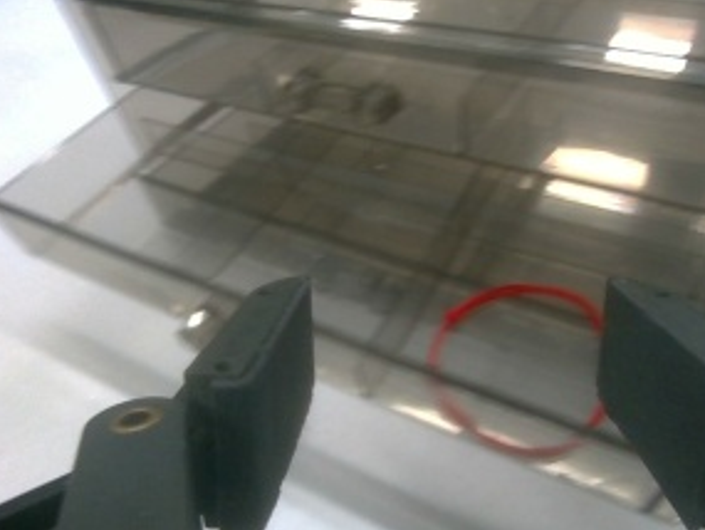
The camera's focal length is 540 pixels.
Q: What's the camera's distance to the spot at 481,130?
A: Around 0.143 metres
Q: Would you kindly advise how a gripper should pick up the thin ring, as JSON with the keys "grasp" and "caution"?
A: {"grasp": "Pinch one side of the ring's thin band gently", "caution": "Move slowly and avoid knocking the nearby surfaces"}
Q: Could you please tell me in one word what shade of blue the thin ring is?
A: Red
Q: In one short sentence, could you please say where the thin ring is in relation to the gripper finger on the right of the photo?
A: The ring is just to the left of the right-hand gripper finger.
